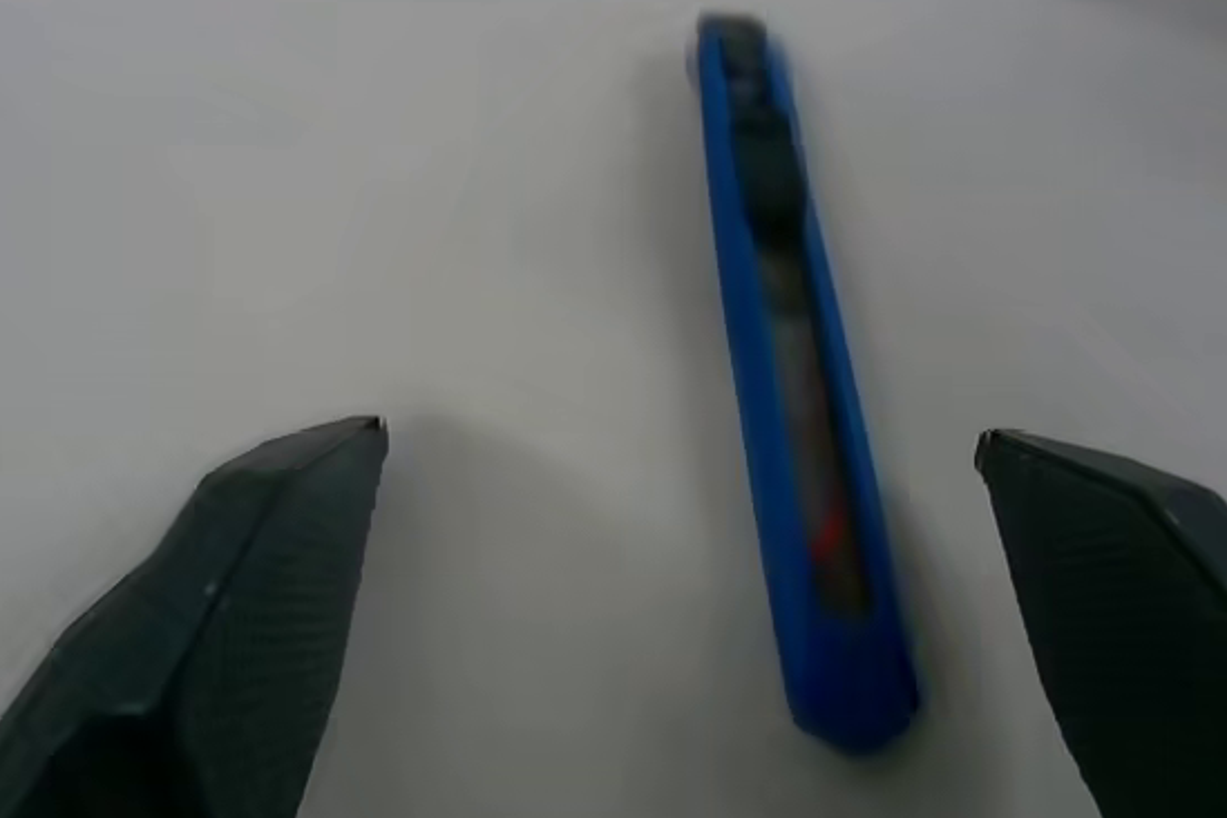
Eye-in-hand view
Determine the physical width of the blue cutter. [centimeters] Something like 1.5 cm.
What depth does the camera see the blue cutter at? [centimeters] Somewhere near 9.7 cm.
